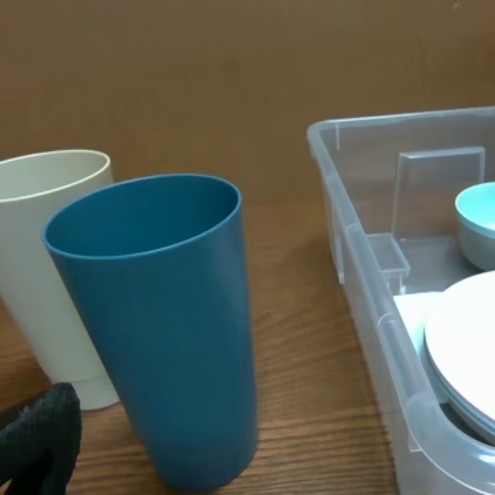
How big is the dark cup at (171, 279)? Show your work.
Actual span ≈ 17.5 cm
Opposite edges: (125, 181), (254, 452)
Span in pixels = √((254 - 125)² + (452 - 181)²) = 300 px
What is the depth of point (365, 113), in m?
0.58
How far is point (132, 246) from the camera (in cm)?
25.0
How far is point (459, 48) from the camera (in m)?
0.56
